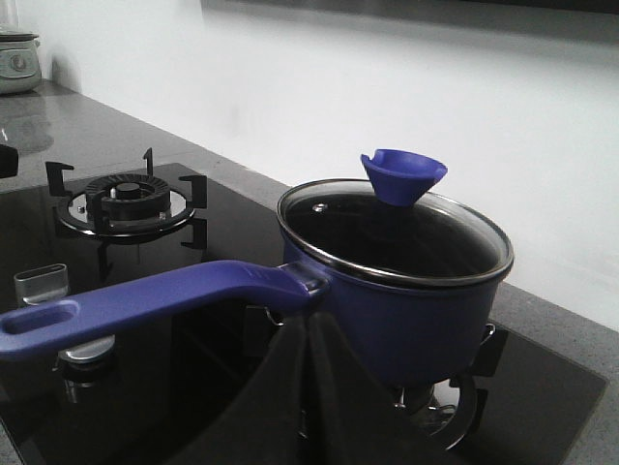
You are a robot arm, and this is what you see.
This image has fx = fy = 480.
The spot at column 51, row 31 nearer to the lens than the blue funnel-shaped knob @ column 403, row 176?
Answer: No.
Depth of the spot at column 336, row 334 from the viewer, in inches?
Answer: 4in.
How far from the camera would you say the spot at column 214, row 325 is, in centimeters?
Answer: 47cm.
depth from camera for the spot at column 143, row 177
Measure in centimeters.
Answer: 71cm.
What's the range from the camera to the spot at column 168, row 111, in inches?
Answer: 40in.
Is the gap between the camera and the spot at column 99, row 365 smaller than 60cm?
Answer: Yes.
